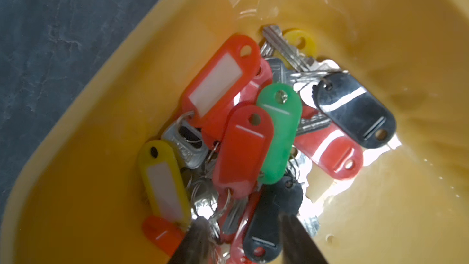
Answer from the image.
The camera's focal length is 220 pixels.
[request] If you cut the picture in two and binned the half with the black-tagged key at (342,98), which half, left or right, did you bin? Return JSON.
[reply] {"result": "right"}
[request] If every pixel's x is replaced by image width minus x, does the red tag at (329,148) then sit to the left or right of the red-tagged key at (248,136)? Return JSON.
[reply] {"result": "left"}
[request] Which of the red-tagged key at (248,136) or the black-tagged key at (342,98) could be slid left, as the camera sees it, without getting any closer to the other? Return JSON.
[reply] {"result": "the red-tagged key"}
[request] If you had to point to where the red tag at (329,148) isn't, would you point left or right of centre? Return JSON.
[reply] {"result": "left"}
